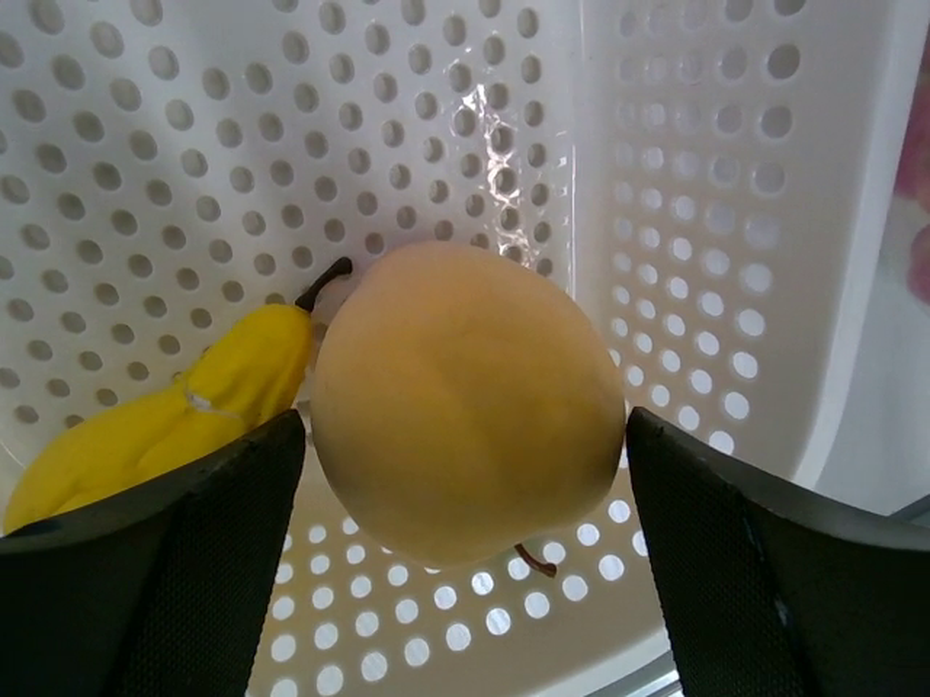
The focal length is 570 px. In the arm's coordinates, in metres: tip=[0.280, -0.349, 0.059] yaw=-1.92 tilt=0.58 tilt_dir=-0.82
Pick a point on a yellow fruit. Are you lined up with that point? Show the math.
Yellow fruit: at (218, 394)
Going straight down, the gripper lands at: (463, 420)
Gap right in the image ≈ -0.060 m
Gap up in the image ≈ 0.012 m
Image right, in the arm's axes = (cos(yaw), sin(yaw)) = (cos(-1.92), sin(-1.92)) = (-0.342, -0.940)
Image up, in the arm's axes = (-sin(yaw), cos(yaw)) = (0.940, -0.342)
Move = gap right · image right + gap up · image up = -0.060 · (-0.342, -0.940) + 0.012 · (0.940, -0.342) = (0.032, 0.052) m
Goal = tip + move = (0.280, -0.349) + (0.032, 0.052) = (0.312, -0.297) m
Distance to move = √(0.032² + 0.052²) = 0.061 m
Lined up (within 0.02 m)? 0.061 ≥ 0.02, so no
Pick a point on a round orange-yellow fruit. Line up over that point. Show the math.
Round orange-yellow fruit: at (457, 394)
Going straight down, the gripper lands at: (463, 420)
Gap right in the image ≈ -0.008 m
Gap up in the image ≈ 0.019 m
Image right, in the arm's axes = (cos(yaw), sin(yaw)) = (cos(-1.92), sin(-1.92)) = (-0.342, -0.940)
Image up, in the arm's axes = (-sin(yaw), cos(yaw)) = (0.940, -0.342)
Move = gap right · image right + gap up · image up = -0.008 · (-0.342, -0.940) + 0.019 · (0.940, -0.342) = (0.021, 0.001) m
Goal = tip + move = (0.280, -0.349) + (0.021, 0.001) = (0.301, -0.348) m
Distance to move = √(0.021² + 0.001²) = 0.021 m
Lined up to begin with (within 0.02 m)? 0.021 ≥ 0.02, so no
